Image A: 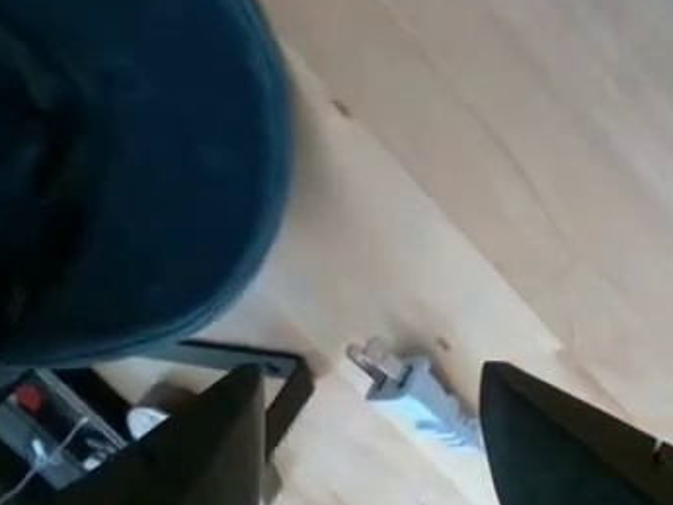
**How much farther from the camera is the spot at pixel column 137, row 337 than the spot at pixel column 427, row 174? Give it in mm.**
39

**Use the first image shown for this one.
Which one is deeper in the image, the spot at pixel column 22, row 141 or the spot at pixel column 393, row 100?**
spot at pixel column 22, row 141

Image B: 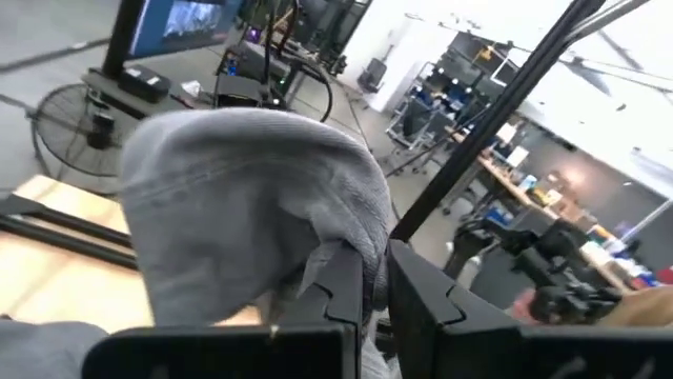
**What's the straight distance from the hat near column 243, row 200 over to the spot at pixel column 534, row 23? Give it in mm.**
5223

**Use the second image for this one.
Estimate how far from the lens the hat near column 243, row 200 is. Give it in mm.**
120

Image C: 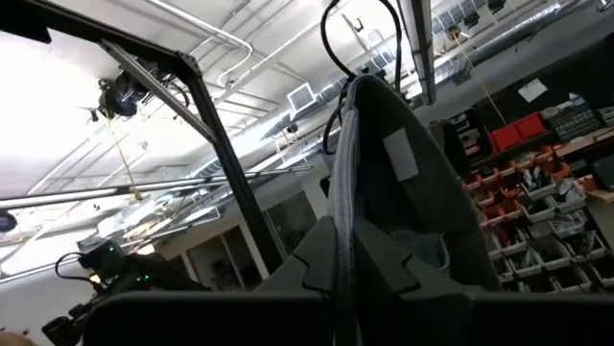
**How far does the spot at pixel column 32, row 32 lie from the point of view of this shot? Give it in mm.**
498

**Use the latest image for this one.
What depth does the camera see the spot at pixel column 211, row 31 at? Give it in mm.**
2511

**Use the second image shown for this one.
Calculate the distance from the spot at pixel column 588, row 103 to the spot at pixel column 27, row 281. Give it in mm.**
5929

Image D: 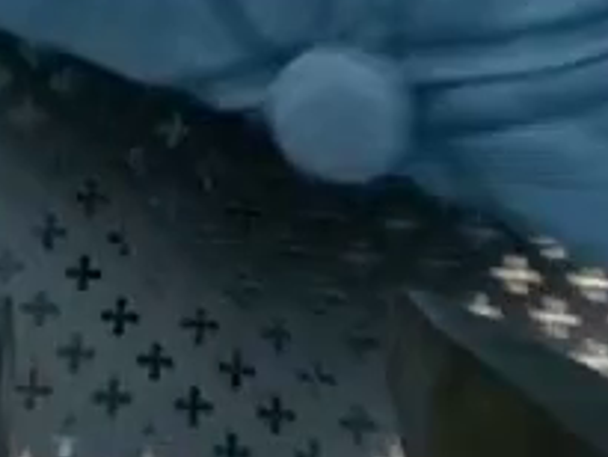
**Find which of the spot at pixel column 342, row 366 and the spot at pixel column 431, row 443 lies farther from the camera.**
spot at pixel column 342, row 366

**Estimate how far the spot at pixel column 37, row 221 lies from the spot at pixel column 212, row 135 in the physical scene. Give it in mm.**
41

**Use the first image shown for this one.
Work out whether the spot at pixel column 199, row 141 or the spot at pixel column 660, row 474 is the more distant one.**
spot at pixel column 199, row 141

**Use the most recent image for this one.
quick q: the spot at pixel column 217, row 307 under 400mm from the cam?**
yes

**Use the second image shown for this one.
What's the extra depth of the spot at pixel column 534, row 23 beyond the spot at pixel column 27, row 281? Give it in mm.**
3637

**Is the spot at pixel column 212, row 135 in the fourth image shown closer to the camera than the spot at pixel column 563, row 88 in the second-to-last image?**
yes

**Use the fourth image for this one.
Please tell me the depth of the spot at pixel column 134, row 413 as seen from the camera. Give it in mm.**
183

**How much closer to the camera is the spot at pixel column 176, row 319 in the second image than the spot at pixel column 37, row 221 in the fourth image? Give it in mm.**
67

